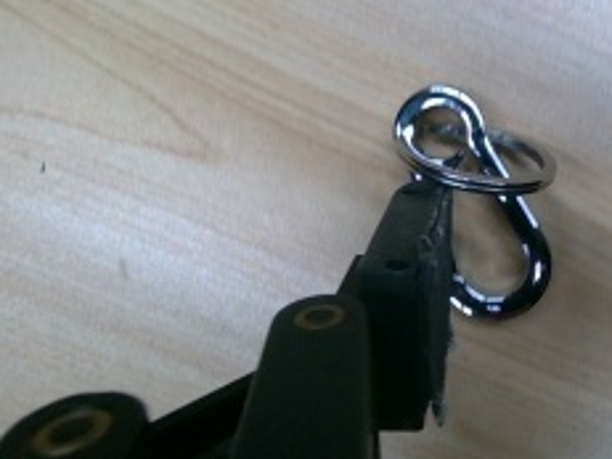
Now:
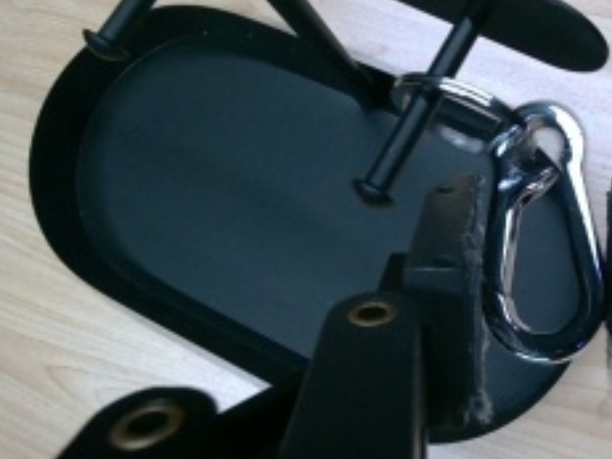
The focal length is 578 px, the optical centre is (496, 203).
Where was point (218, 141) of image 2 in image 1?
out of view
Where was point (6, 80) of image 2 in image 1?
out of view
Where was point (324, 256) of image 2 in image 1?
out of view
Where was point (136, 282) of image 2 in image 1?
out of view
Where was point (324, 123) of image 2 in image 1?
out of view
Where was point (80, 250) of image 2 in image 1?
out of view
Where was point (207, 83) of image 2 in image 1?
out of view
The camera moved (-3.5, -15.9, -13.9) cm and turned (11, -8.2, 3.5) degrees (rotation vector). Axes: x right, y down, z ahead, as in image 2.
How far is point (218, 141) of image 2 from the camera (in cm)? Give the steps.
In image 1: out of view, so can't triangulate
Depth by eye ≈ 31.2 cm
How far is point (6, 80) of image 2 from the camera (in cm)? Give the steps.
In image 1: out of view, so can't triangulate
Depth by eye ≈ 33.4 cm
